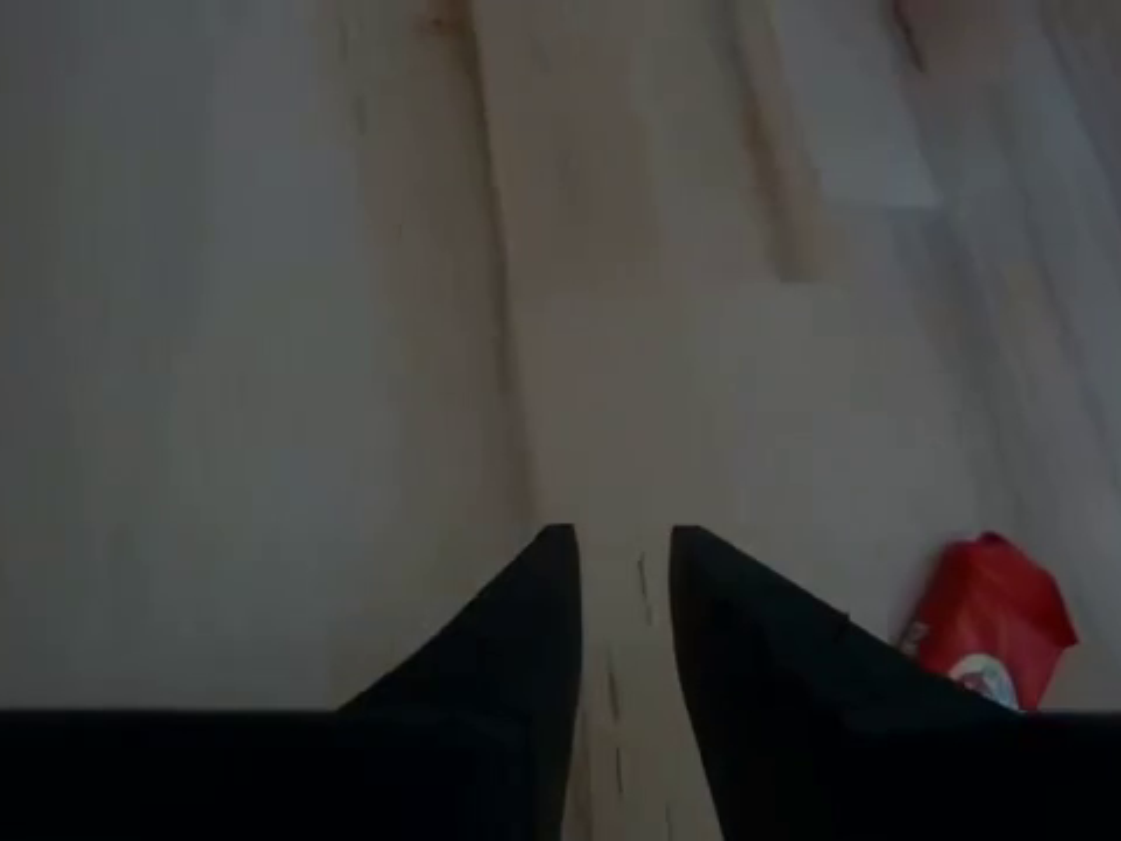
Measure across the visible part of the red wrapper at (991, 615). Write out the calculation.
True size ≈ 3.2 cm
Edges: (930, 586), (1063, 650)
Size in the image = √((1063 − 930)² + (650 − 586)²) = 148 px
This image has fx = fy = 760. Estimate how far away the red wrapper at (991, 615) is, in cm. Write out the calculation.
Depth = focal length × true size / size in the image = 760 × 3.2 / 148 = 16.4 cm
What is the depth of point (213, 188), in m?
0.165
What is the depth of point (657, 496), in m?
0.168
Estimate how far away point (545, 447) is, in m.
0.165
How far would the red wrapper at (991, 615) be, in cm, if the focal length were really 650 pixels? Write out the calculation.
Depth = focal length × true size / size in the image = 650 × 3.2 / 148 = 14.1 cm
